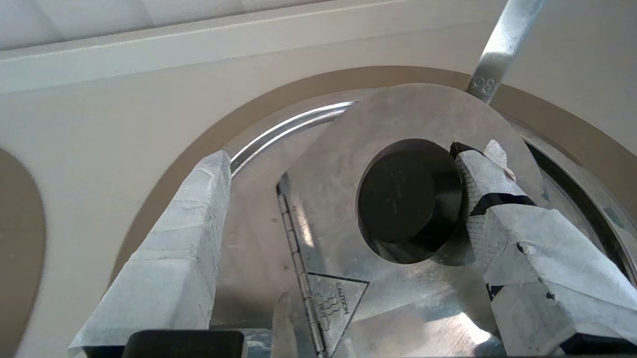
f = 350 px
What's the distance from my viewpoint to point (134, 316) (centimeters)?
Looks like 6.3 centimeters.
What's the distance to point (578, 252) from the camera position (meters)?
0.076 meters, roughly.
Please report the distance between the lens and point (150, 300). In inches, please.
The camera is 2.6 inches from point (150, 300).
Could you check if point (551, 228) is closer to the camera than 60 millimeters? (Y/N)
N
